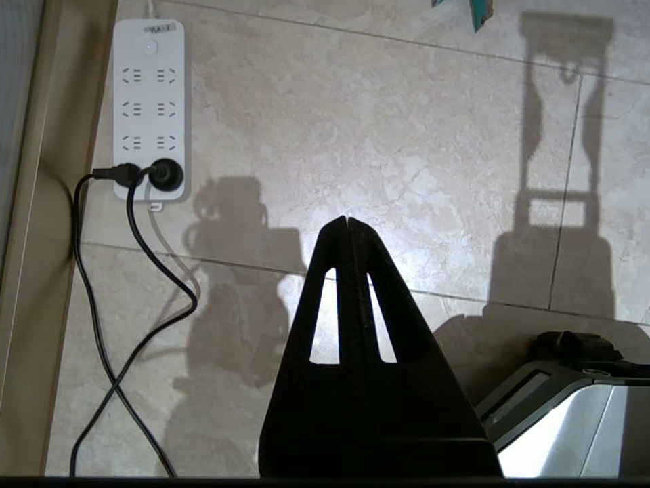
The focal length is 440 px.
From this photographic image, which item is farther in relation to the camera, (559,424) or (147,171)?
(147,171)

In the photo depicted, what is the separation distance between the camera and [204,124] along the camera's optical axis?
567 mm

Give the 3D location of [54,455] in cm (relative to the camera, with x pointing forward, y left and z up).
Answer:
(54.9, 35.1, -27.3)

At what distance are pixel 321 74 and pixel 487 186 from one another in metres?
0.265

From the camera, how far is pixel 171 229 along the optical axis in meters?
0.561

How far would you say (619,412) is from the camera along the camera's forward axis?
34.8 centimetres

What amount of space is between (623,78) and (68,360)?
2.714 ft

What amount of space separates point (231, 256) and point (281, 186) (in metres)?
0.112

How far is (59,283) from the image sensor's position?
527 millimetres

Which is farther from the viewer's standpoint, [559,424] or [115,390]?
[115,390]

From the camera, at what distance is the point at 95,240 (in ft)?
1.805

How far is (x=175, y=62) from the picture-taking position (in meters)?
0.533

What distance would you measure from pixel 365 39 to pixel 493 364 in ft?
1.516

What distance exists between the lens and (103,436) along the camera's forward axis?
55.3 centimetres

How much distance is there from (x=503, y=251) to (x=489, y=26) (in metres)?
0.300

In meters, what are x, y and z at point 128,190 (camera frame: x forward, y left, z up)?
(0.526, 0.240, 0.065)

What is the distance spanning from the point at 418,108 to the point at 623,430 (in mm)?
420

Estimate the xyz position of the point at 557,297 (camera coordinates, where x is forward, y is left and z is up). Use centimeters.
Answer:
(60.3, -31.1, -7.3)

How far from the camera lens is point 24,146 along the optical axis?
436 mm

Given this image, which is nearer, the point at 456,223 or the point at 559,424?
the point at 559,424

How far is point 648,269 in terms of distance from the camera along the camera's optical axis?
0.614 metres
